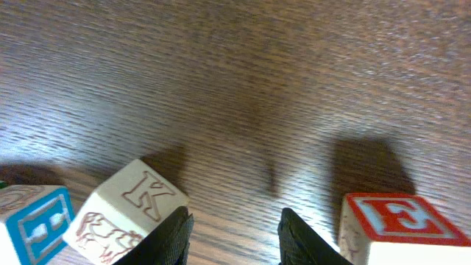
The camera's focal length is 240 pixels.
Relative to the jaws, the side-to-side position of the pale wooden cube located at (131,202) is 4.1 centimetres to the left.
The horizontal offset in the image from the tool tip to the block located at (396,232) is 5.4 centimetres to the right.
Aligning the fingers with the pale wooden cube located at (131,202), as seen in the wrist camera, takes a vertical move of 0.5 centimetres up.
